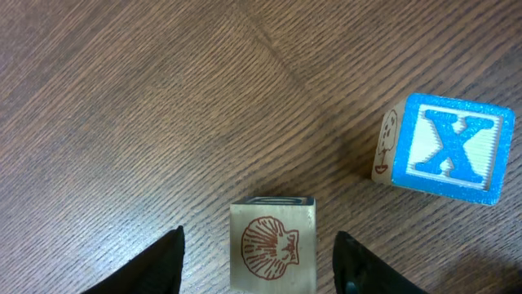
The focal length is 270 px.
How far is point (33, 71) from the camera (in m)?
0.159
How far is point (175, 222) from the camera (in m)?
0.130
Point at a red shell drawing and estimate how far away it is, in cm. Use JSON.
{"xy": [271, 246], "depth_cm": 8.9}
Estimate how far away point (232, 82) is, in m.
0.129
